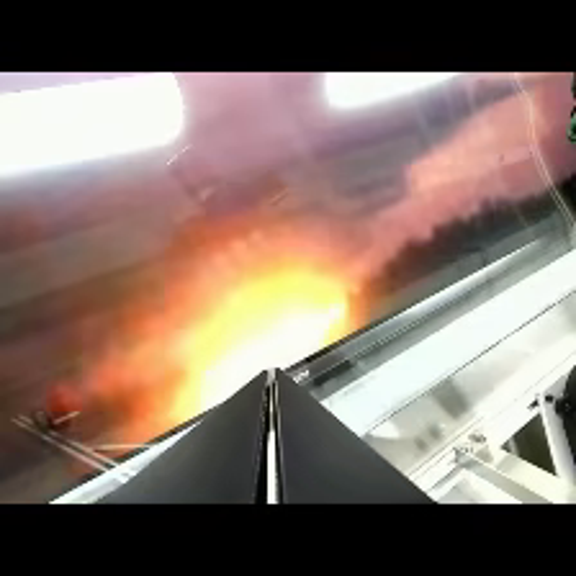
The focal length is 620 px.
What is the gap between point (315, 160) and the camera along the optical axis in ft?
1.487

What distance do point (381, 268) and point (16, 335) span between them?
28.3cm

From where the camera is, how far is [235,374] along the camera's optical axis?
413 mm

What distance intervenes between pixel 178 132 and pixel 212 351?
141 millimetres

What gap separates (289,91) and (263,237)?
0.352 ft

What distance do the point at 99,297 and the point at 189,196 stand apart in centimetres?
8.7

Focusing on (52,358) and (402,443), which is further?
(402,443)

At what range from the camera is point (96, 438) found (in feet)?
1.169

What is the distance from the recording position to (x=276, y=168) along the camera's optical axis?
43.3cm

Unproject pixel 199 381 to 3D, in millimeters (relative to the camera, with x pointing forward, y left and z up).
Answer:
(396, 44, -54)

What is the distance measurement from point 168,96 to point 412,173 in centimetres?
22.6

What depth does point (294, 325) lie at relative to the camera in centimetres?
44.3

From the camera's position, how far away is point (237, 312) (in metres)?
0.414

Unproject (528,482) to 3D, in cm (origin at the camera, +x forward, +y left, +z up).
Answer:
(43.2, -18.2, -12.9)

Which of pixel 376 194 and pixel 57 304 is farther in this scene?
pixel 376 194

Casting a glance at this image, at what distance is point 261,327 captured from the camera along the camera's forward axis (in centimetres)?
42.5

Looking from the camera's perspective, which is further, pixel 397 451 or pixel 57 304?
pixel 397 451

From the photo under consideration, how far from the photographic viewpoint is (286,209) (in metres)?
0.438

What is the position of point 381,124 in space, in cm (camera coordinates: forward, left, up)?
(49.2, -9.1, 13.8)

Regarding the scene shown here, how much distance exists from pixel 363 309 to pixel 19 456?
270mm

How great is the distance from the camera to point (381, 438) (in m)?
0.481
